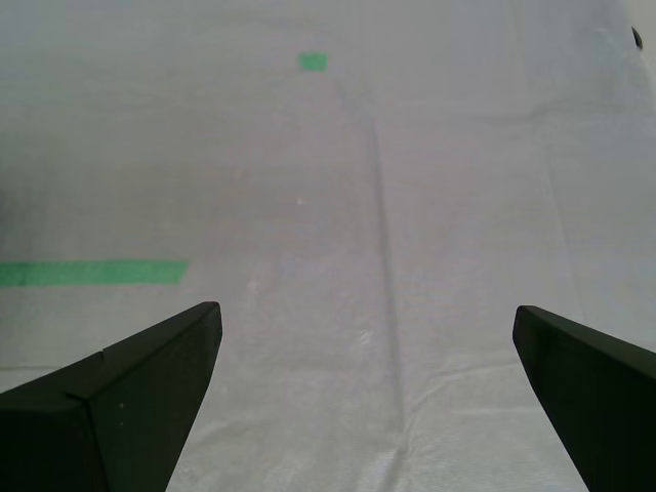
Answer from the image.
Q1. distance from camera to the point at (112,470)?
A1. 6.3 cm

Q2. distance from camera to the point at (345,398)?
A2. 28.7 cm

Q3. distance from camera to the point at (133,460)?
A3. 6.8 cm

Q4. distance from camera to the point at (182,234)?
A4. 31.4 cm

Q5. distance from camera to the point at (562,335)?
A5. 8.7 cm

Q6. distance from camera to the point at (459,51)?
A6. 41.7 cm

